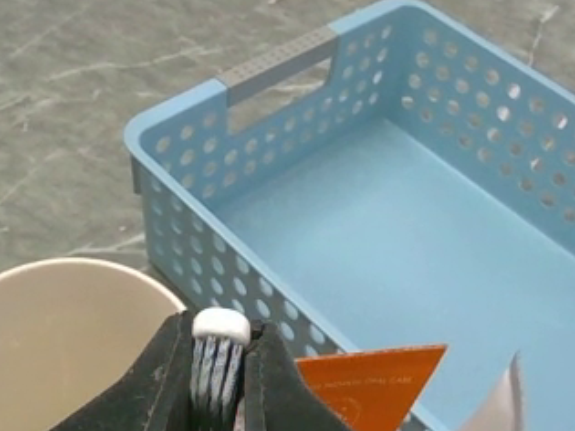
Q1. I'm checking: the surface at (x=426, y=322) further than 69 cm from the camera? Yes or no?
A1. no

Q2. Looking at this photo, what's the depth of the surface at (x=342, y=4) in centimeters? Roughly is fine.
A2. 60

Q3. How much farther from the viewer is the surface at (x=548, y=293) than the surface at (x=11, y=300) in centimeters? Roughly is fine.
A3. 19

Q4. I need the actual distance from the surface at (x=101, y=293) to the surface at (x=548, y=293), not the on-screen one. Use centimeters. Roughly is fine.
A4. 27

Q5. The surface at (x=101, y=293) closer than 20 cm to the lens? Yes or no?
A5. no

